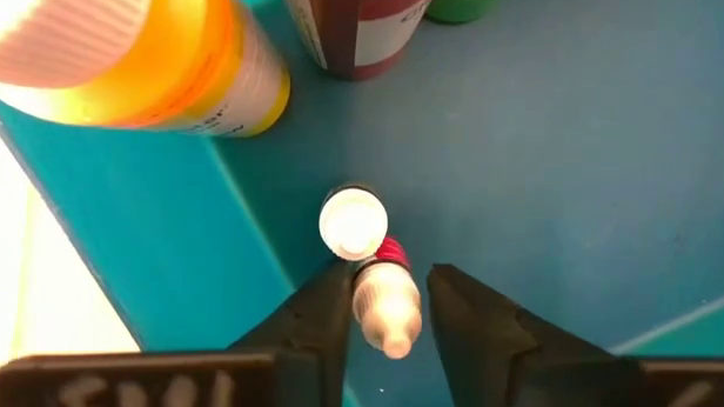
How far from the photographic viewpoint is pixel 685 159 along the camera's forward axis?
0.133 metres

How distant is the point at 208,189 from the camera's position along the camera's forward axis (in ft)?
0.367

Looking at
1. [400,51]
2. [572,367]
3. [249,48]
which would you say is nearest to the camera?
[572,367]

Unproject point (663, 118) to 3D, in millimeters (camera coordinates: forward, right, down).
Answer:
(130, 104, -29)

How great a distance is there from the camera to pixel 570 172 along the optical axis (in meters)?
0.132

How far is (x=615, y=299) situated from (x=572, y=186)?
0.153ft

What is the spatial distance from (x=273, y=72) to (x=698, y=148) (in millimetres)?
145

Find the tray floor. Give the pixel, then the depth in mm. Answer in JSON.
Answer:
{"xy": [544, 169], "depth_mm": 132}

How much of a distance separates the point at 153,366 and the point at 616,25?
0.510ft

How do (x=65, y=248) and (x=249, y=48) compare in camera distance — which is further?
(x=65, y=248)

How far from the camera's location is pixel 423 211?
0.434 ft

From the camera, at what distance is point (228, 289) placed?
0.315 ft

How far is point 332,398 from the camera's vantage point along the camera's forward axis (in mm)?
62

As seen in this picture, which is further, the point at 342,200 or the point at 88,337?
the point at 88,337

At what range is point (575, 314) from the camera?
14.0cm

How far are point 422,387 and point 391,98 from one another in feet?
0.347

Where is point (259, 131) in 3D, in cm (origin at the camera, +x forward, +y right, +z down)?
(11.9, -3.2, -2.3)

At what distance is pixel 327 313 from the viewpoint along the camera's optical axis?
0.070 meters
